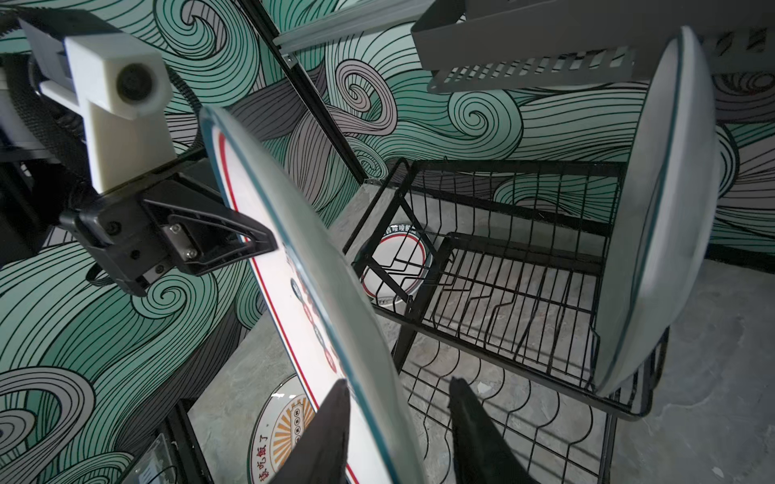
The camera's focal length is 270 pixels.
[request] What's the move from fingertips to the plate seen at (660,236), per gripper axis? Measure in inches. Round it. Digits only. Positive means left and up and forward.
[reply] -4, 2, 1
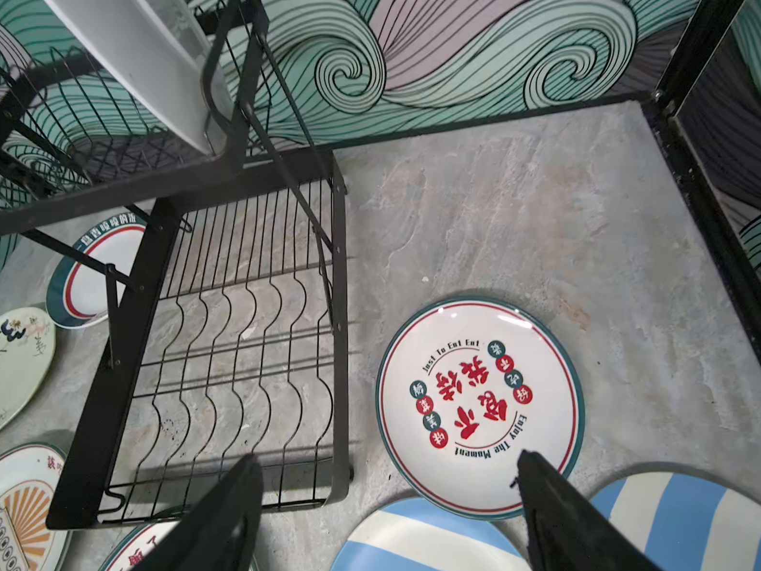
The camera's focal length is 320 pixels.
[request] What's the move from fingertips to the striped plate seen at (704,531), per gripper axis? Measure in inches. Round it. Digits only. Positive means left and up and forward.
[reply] -10, -8, 4
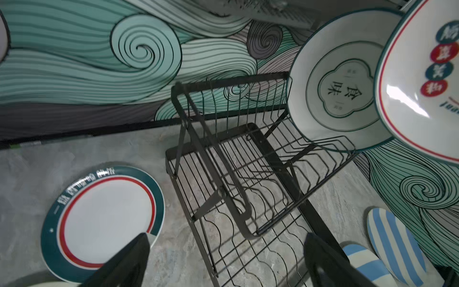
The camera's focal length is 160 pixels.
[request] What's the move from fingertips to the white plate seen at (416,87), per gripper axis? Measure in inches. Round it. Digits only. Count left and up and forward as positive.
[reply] -9, 2, 6
